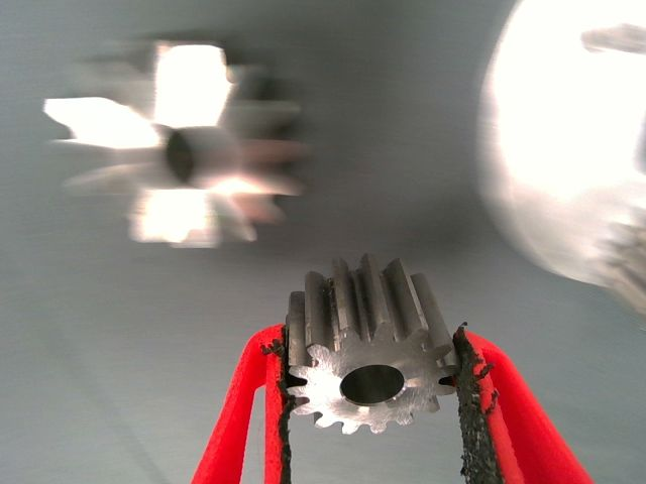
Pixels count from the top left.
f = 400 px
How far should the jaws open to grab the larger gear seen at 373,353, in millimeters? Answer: About 35 mm.
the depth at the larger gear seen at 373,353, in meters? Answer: About 0.084 m.
